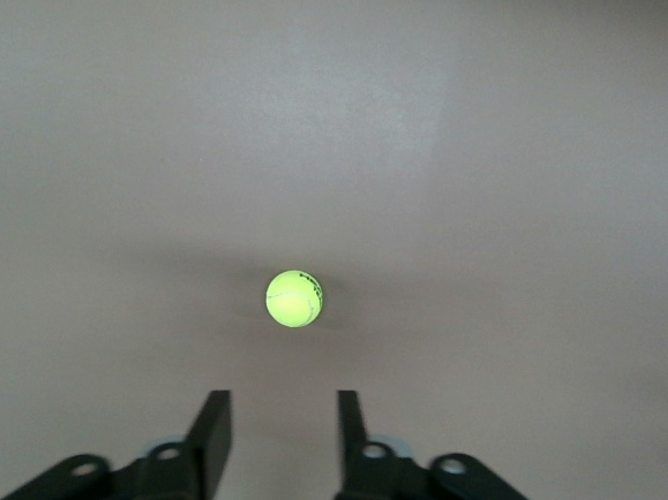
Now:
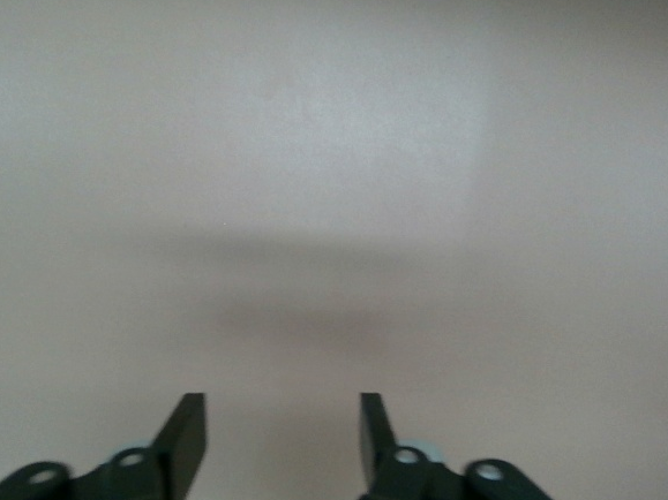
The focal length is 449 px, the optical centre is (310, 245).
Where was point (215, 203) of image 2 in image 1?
[190, 135]
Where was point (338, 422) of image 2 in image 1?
[299, 357]
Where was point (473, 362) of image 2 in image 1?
[430, 303]
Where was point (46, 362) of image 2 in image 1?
[15, 287]
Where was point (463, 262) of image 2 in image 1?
[424, 205]
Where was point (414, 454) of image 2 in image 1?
on the gripper
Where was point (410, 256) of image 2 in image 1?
[374, 197]
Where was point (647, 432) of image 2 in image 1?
[586, 377]
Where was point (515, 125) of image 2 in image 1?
[478, 76]
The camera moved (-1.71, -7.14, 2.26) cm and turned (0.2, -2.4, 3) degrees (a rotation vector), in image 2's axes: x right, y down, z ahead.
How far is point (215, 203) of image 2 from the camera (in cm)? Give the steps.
Match in image 1: (190, 135)
Lens distortion: small
Without the rotation = (190, 135) rotated by (-0.2, 2.4, -3) degrees = (205, 144)
Disparity in y = 144 - 203 = -59 px
Pixels from centre = 144 - 245 = -101 px
Depth = (focal length * move down - pixels from centre * move ahead) / disparity = (449 * (-7.14) - (-101) * 2.26) / (-59) = (-3205.86 - (-228.26)) / (-59) = -2977.6 / (-59) = 50.5 cm
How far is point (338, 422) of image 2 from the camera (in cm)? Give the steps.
Match in image 1: (299, 357)
Lens distortion: small
Without the rotation = (299, 357) rotated by (-0.2, 2.4, -3) degrees = (324, 359)
Disparity in y = 359 - 422 = -63 px
Pixels from centre = 359 - 245 = 114 px
Depth = (focal length * move down - pixels from centre * move ahead) / disparity = (449 * (-7.14) - 114 * 2.26) / (-63) = (-3205.86 - 257.64) / (-63) = -3463.5 / (-63) = 55.0 cm
